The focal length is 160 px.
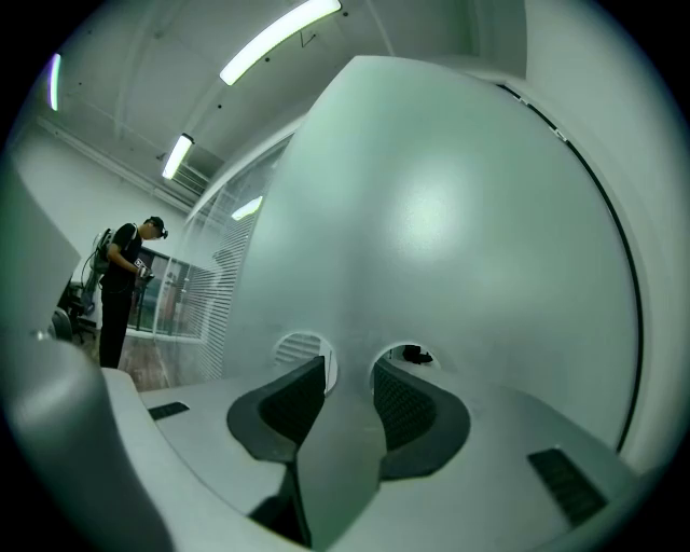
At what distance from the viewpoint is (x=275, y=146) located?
3.305 feet

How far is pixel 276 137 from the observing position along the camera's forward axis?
107.3cm

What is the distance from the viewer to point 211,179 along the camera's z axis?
223.8 cm

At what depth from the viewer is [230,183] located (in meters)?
1.293

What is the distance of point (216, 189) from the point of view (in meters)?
1.562

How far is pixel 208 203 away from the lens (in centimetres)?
157.5

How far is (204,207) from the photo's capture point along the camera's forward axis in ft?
5.489
